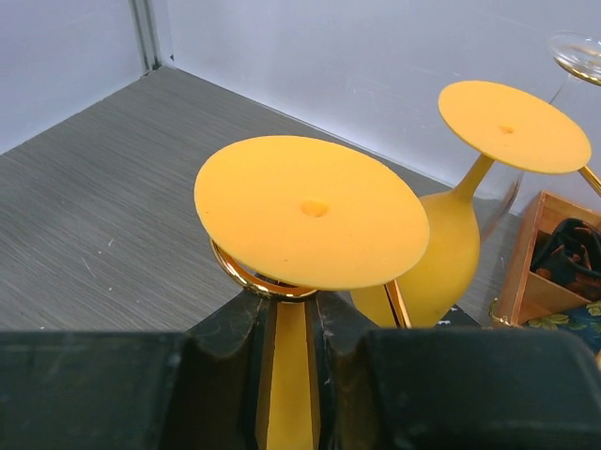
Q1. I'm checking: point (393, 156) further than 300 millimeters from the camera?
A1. yes

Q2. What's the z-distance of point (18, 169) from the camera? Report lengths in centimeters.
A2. The camera is 51 centimeters from point (18, 169).

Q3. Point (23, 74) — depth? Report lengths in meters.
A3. Maybe 0.56 meters.

